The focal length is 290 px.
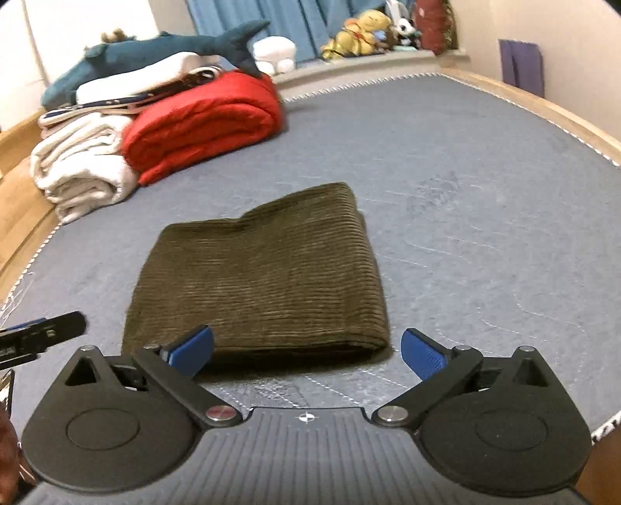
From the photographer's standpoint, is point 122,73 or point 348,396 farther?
point 122,73

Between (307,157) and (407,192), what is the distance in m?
0.311

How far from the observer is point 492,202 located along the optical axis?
39.5cm

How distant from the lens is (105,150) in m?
0.851

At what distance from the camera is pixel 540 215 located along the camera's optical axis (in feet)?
1.128

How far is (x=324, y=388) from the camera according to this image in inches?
10.50

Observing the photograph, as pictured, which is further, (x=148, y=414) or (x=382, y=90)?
(x=382, y=90)

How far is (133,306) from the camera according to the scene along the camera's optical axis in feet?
1.108

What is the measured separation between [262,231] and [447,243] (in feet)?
0.842

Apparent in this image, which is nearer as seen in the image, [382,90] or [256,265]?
[256,265]

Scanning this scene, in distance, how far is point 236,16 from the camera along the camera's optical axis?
140.8 centimetres

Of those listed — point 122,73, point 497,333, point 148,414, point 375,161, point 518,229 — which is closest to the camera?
point 148,414

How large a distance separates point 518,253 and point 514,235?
3.8 cm

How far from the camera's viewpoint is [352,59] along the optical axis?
116.7 centimetres

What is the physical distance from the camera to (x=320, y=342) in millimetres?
249

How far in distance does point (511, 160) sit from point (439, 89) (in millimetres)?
696

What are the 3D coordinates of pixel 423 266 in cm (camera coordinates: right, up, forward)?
(14.4, -0.6, 34.7)

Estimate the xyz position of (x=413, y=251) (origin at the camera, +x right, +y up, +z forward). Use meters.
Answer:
(0.139, 0.014, 0.369)

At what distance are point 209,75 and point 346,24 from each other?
1086 mm

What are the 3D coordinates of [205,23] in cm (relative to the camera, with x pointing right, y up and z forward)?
(-71.3, 164.7, 140.1)

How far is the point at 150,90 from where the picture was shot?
0.807m

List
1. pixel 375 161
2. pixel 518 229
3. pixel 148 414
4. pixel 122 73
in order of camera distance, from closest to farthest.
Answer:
pixel 148 414
pixel 518 229
pixel 375 161
pixel 122 73

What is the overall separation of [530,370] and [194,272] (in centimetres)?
38.4
